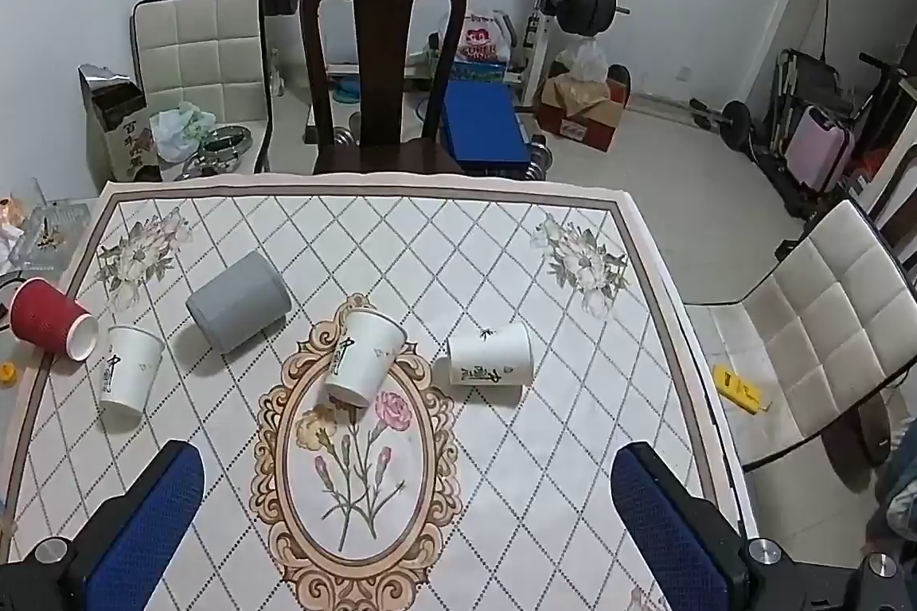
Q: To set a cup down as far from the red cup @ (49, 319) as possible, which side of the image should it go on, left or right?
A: Right.
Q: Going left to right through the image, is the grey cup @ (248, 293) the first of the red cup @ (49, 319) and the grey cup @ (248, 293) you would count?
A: No.
